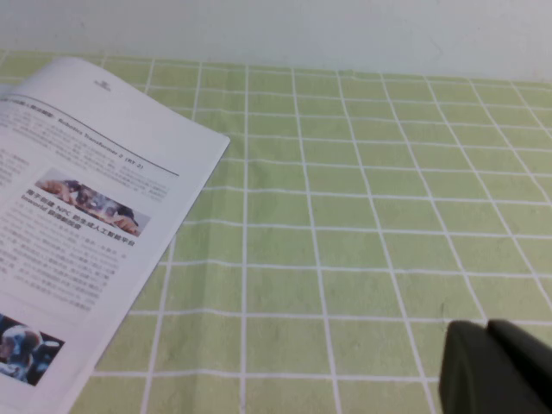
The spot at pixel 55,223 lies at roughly 34.2 cm from the camera.
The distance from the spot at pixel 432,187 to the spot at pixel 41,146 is 30.4 cm.
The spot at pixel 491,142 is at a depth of 47.5 cm.
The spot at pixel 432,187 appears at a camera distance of 41.7 cm.
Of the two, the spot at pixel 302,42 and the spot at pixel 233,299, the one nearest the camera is the spot at pixel 233,299.
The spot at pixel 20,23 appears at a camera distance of 50.7 cm.
